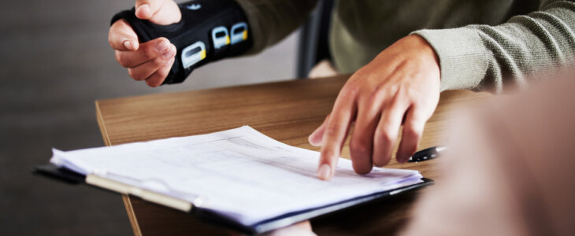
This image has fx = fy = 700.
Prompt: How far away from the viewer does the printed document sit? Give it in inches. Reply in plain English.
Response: Somewhere near 24.2 in.

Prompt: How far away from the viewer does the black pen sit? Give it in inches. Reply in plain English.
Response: Somewhere near 29.5 in.

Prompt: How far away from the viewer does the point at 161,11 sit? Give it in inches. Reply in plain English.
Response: Somewhere near 35.8 in.

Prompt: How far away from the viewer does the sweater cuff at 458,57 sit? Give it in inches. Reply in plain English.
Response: Somewhere near 28.9 in.

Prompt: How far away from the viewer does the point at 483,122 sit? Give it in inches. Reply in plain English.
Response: Somewhere near 15.3 in.

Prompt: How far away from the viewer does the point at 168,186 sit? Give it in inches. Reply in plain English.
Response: Somewhere near 22.2 in.

